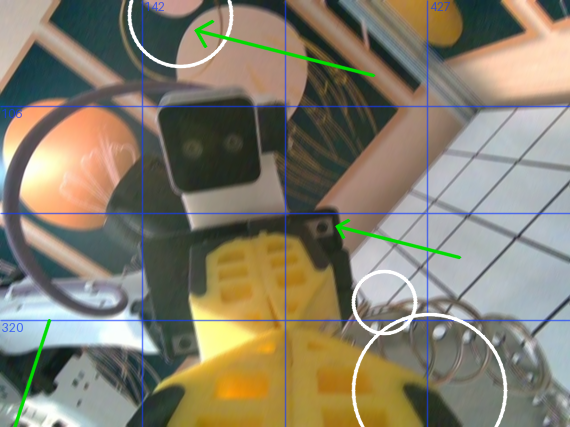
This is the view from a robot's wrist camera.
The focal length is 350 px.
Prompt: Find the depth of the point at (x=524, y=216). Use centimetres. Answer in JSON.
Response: {"answer_cm": 41.9}

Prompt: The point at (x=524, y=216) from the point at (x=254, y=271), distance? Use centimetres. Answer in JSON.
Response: {"answer_cm": 41.8}

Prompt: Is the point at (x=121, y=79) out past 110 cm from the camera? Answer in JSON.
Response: {"answer": false}

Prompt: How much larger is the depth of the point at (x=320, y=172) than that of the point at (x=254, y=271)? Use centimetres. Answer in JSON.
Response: {"answer_cm": 61.5}

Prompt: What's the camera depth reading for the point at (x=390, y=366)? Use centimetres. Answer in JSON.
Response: {"answer_cm": 6.9}

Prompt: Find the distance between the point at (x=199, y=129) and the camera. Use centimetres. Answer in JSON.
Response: {"answer_cm": 15.1}

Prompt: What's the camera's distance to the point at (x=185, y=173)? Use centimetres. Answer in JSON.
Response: {"answer_cm": 15.8}

